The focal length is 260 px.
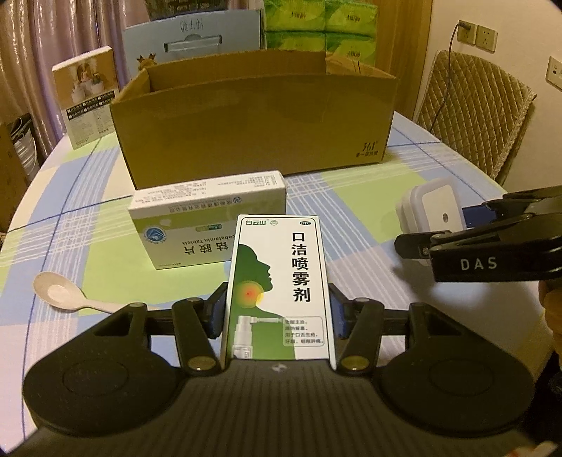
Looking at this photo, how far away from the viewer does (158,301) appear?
0.190 m

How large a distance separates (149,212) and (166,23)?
1.365 feet

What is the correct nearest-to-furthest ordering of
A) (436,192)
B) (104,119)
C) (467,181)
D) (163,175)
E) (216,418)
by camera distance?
(216,418) < (436,192) < (163,175) < (467,181) < (104,119)

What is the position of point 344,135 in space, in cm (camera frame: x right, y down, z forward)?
(7.9, -10.8, 30.1)

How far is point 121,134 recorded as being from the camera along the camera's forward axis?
0.213m

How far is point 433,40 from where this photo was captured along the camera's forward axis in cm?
68.8

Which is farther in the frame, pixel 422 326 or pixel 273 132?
pixel 273 132

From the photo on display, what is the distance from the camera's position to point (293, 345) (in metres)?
0.108

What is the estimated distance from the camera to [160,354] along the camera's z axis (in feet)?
0.516

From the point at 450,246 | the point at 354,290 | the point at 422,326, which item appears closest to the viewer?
the point at 422,326

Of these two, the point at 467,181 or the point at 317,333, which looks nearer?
the point at 317,333

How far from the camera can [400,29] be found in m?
0.657

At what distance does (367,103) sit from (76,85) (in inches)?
19.53

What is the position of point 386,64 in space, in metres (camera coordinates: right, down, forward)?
(0.378, -0.563, 0.746)

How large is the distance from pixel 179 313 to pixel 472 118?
3.101 feet

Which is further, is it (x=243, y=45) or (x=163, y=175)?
(x=243, y=45)

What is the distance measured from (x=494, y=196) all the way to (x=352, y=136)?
26.0 cm

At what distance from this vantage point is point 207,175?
279mm

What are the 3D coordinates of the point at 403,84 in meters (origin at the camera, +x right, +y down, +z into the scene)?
(0.478, -0.539, 0.826)

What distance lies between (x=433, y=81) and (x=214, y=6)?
780 millimetres

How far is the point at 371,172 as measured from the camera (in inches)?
13.17

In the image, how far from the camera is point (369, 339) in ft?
0.234

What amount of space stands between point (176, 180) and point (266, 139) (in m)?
0.108
